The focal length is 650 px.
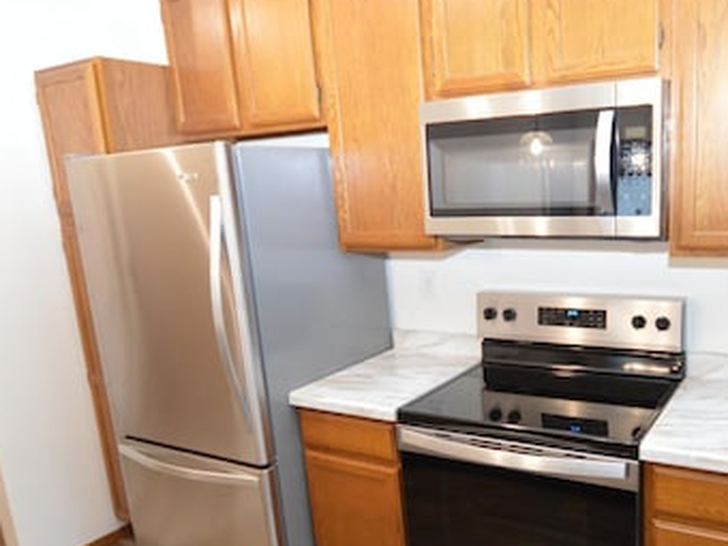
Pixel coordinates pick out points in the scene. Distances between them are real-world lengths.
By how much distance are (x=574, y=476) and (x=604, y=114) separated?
0.96 m

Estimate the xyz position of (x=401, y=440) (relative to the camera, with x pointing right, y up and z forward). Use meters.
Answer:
(0.12, -0.51, 1.96)

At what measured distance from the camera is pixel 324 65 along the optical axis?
92.4 inches

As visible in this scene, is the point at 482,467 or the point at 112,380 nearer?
the point at 482,467

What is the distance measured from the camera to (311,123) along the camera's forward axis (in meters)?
2.43

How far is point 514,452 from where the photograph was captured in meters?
1.69

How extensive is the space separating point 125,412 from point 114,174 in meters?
0.90

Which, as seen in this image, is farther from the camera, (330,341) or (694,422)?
(330,341)

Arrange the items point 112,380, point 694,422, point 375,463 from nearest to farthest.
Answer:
1. point 694,422
2. point 375,463
3. point 112,380

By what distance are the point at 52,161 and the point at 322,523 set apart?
188 centimetres

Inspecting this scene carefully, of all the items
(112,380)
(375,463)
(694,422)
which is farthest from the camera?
(112,380)

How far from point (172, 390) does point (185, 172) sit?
78 centimetres

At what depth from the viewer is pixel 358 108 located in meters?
2.26

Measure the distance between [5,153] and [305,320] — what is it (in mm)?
1495

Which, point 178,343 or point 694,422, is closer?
point 694,422

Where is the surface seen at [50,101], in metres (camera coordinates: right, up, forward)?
(-1.22, 0.68, 2.95)

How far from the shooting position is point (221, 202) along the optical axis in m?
2.09

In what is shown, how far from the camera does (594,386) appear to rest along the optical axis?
1961mm

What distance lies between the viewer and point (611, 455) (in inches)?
60.0

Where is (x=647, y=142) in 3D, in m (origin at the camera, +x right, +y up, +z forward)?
(0.75, 0.35, 1.62)

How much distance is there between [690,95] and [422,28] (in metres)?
0.85

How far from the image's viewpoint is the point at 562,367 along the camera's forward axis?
2.11m

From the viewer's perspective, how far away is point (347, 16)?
2.24m
